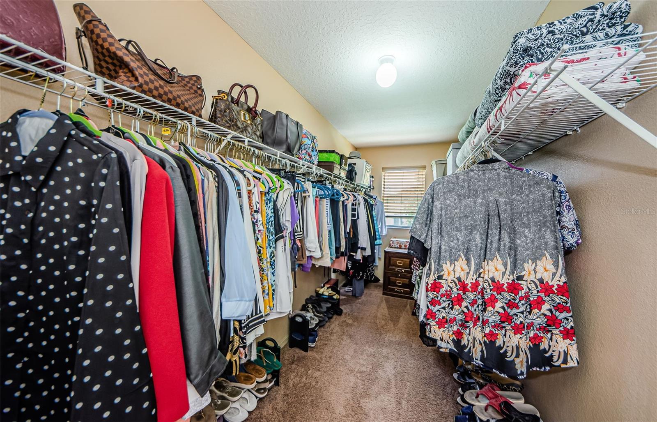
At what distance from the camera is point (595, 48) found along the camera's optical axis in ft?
2.32

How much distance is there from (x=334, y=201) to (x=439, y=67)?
4.60 feet

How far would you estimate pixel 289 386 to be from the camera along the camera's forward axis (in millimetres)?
1655

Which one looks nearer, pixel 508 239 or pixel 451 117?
pixel 508 239

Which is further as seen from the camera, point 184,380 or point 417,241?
point 417,241

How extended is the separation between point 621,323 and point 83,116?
1.88 m

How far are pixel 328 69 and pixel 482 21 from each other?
1.11 m

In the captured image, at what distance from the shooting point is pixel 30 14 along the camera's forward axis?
661mm

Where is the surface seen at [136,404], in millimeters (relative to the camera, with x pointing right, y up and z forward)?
(-426, -431, 518)

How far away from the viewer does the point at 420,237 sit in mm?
1229

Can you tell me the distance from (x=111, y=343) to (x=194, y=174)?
50 cm

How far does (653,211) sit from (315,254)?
146cm

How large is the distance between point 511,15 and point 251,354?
2.42 m

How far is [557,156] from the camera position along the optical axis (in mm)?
1178

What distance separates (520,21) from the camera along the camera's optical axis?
146cm

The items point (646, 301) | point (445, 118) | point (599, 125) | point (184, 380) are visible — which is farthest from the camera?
point (445, 118)

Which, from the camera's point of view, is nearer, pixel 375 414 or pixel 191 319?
pixel 191 319

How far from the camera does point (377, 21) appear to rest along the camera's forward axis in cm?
148

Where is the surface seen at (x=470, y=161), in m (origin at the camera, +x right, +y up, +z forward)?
(1.00, 0.35, 1.64)

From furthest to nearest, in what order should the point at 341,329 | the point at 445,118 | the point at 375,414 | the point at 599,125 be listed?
the point at 445,118 → the point at 341,329 → the point at 375,414 → the point at 599,125

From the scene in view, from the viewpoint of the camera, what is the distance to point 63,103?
86cm

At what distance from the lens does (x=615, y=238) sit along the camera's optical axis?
83cm

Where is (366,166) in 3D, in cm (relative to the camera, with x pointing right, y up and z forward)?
(54, 64, 336)
